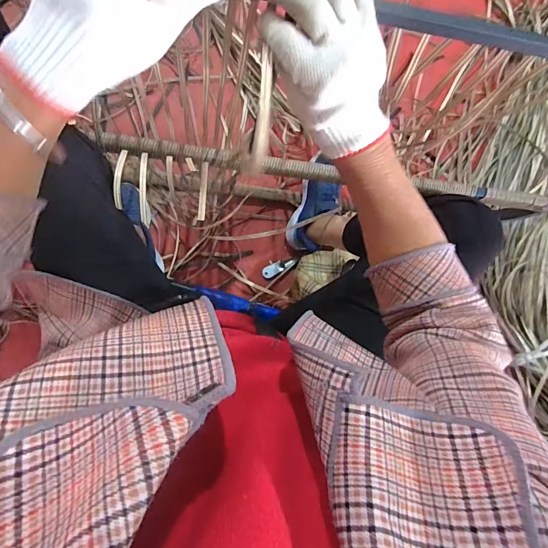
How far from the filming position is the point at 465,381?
28.4cm

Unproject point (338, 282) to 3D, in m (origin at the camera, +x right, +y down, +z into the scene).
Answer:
(0.096, 0.009, 0.576)

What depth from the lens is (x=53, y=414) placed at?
6.91 inches

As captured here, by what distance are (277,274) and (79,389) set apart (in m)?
0.744

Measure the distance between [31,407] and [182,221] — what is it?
29.38 inches

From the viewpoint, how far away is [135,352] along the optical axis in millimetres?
216

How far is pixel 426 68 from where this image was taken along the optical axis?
0.987m

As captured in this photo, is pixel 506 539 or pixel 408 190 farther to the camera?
pixel 408 190

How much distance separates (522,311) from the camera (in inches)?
37.49

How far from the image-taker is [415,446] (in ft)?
0.682

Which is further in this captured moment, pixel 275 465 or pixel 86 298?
pixel 86 298

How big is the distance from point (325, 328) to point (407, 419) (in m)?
0.135

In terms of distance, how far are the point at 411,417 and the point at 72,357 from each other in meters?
0.192

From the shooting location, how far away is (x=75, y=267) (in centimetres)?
41.6

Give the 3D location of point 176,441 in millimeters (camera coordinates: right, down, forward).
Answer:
(-41, 67, 153)

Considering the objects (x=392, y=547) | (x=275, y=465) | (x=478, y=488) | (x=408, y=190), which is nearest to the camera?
(x=392, y=547)

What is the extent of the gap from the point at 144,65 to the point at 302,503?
271mm

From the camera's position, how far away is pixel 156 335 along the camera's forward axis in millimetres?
229

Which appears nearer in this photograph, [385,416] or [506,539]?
[506,539]

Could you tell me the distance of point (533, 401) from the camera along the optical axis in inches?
37.08

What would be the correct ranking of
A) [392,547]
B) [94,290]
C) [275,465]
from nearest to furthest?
[392,547] → [275,465] → [94,290]

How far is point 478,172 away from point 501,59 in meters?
0.359

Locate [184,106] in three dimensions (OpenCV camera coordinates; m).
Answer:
(-0.243, -0.452, 0.935)
